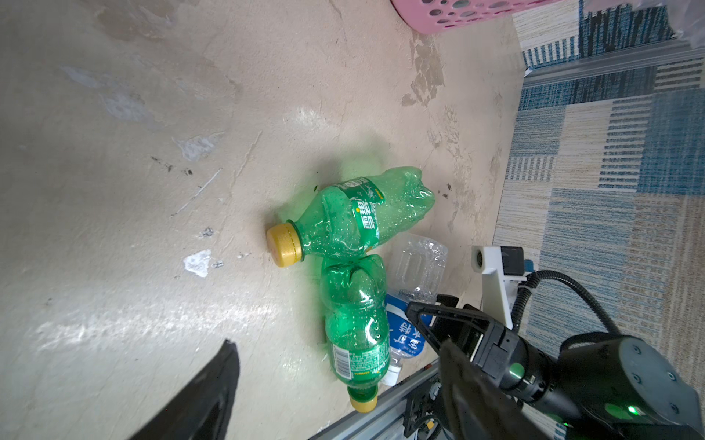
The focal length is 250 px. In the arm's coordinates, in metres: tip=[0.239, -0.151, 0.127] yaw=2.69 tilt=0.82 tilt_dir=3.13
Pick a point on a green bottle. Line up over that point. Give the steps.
Green bottle: pixel (363, 209)
Where the gripper would land: (222, 271)
Gap right in the picture ≈ 0.089 m
Gap up in the picture ≈ 0.038 m
Picture right, in the arm's axes = (cos(yaw), sin(yaw)) = (cos(2.69), sin(2.69)) = (-0.900, 0.436)
Picture up, in the arm's axes = (-sin(yaw), cos(yaw)) = (-0.436, -0.900)
Move = gap right × picture right + gap up × picture up = 0.089 × (-0.900, 0.436) + 0.038 × (-0.436, -0.900) = (-0.097, 0.005) m
New position = tip + move = (0.239, -0.151) + (-0.097, 0.005) = (0.142, -0.146) m
Length of the move = √((-0.097)² + 0.005²) = 0.097 m
Lined up before the move (within 0.02 m)? 0.097 ≥ 0.02, so no
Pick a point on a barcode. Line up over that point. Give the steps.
Barcode: pixel (341, 355)
Where the gripper would land: (222, 271)
Gap right in the picture ≈ 0.082 m
Gap up in the picture ≈ -0.085 m
Picture right, in the arm's axes = (cos(yaw), sin(yaw)) = (cos(2.69), sin(2.69)) = (-0.900, 0.436)
Picture up, in the arm's axes = (-sin(yaw), cos(yaw)) = (-0.436, -0.900)
Move = gap right × picture right + gap up × picture up = 0.082 × (-0.900, 0.436) + (-0.085) × (-0.436, -0.900) = (-0.037, 0.112) m
New position = tip + move = (0.239, -0.151) + (-0.037, 0.112) = (0.202, -0.039) m
Length of the move = √((-0.037)² + 0.112²) = 0.118 m
Lined up before the move (within 0.02 m)? 0.118 ≥ 0.02, so no
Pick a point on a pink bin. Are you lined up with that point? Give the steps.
Pink bin: pixel (429, 15)
Where the gripper would land: (222, 271)
Gap right in the picture ≈ 0.205 m
Gap up in the picture ≈ 0.216 m
Picture right, in the arm's axes = (cos(yaw), sin(yaw)) = (cos(2.69), sin(2.69)) = (-0.900, 0.436)
Picture up, in the arm's axes = (-sin(yaw), cos(yaw)) = (-0.436, -0.900)
Move = gap right × picture right + gap up × picture up = 0.205 × (-0.900, 0.436) + 0.216 × (-0.436, -0.900) = (-0.279, -0.105) m
New position = tip + move = (0.239, -0.151) + (-0.279, -0.105) = (-0.040, -0.256) m
Length of the move = √((-0.279)² + (-0.105)²) = 0.298 m
Lined up (within 0.02 m)? 0.298 ≥ 0.02, so no
